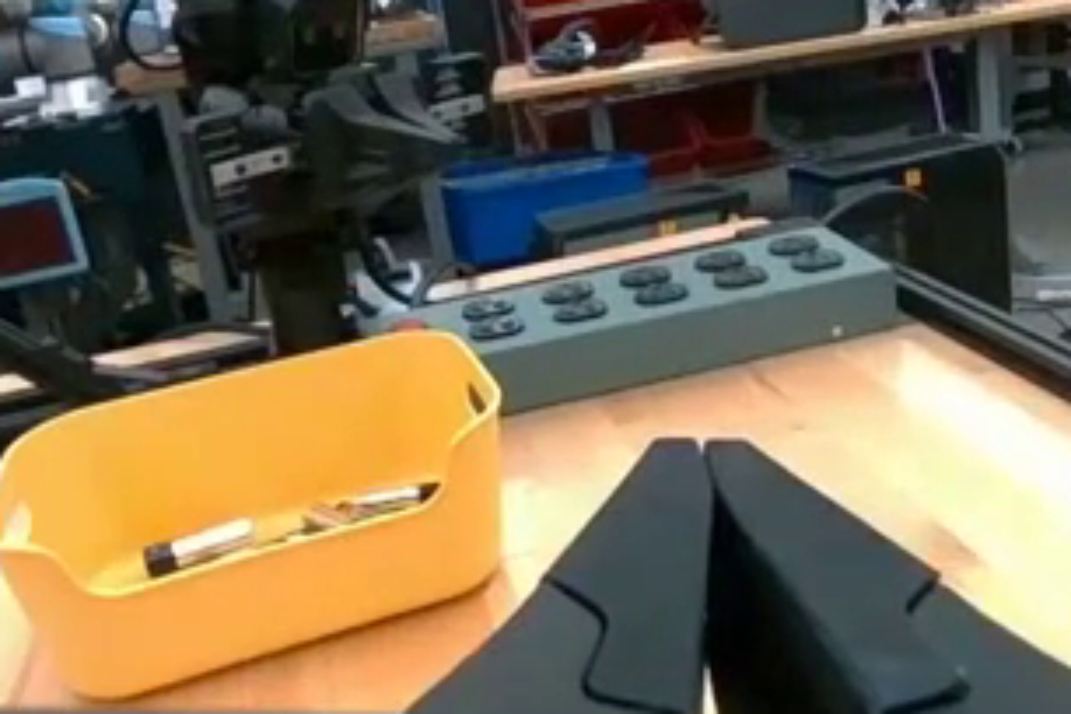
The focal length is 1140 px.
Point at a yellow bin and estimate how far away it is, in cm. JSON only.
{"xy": [362, 418], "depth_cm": 55.4}
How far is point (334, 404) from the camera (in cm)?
54.9
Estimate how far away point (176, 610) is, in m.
0.43
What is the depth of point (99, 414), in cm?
52.0
